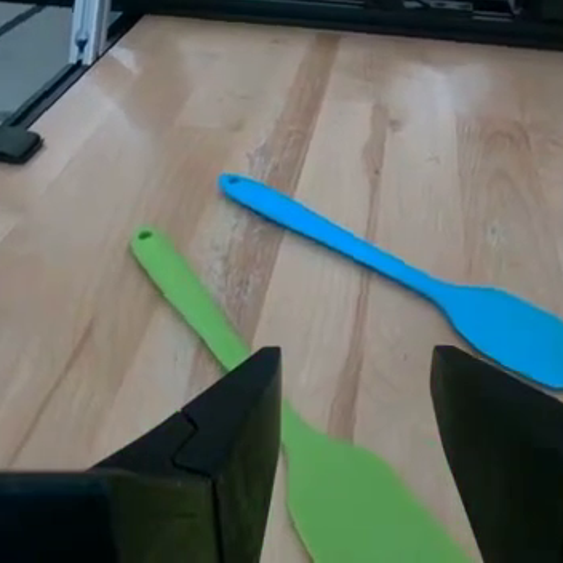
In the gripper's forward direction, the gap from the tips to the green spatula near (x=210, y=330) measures 104 mm.
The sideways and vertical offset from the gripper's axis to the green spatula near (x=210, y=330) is 51 mm left and 43 mm down.
